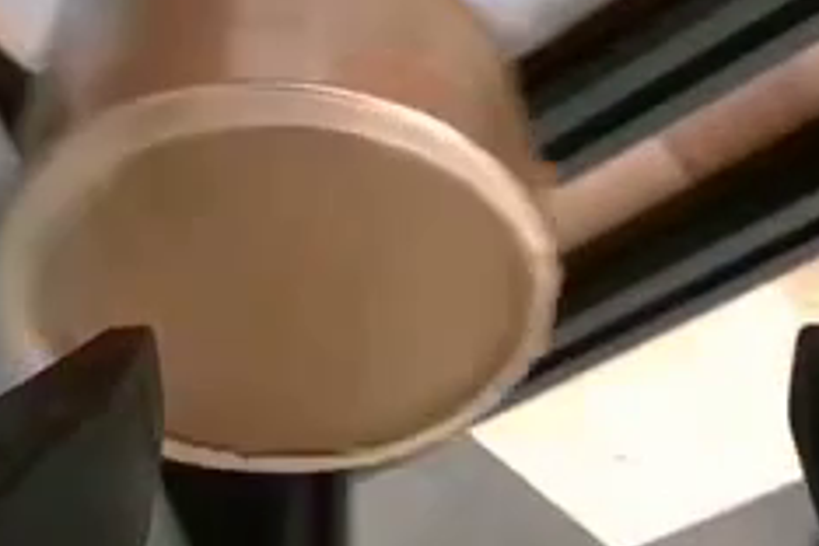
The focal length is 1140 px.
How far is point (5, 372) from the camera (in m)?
0.194
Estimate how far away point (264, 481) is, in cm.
21.1
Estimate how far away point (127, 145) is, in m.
0.111
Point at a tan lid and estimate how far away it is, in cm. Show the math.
Pixel: (278, 222)
Endpoints: (5, 278), (554, 278)
Span in the image = 554 − 5 = 549 px
Actual span ≈ 5.9 cm
Depth = focal length × actual span ÷ span in the image = 1140 × 5.9 ÷ 549 = 12.3 cm
